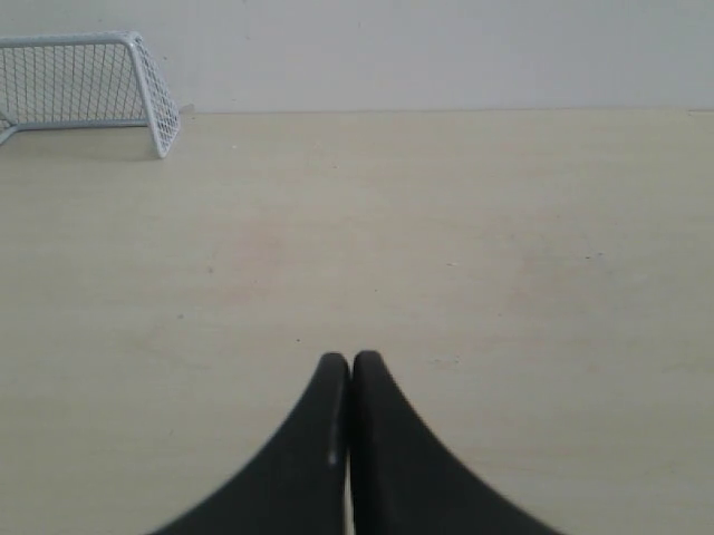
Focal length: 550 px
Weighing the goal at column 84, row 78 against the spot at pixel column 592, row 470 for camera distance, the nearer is the spot at pixel column 592, row 470.
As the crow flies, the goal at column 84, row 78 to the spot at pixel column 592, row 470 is 61.8 cm.
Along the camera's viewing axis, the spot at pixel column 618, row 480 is 27.9 cm out.
